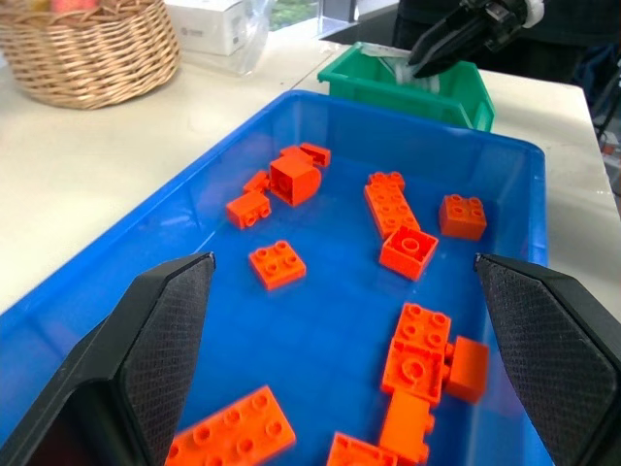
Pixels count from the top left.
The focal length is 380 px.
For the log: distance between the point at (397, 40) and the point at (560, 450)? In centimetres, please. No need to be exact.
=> 77
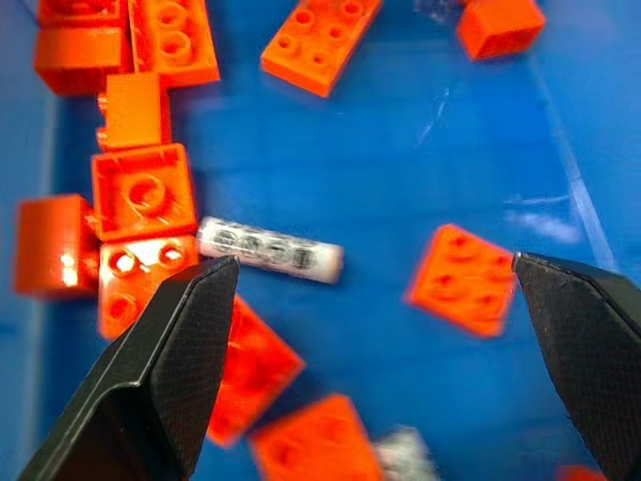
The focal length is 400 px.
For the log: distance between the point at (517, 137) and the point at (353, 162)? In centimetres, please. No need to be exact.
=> 8
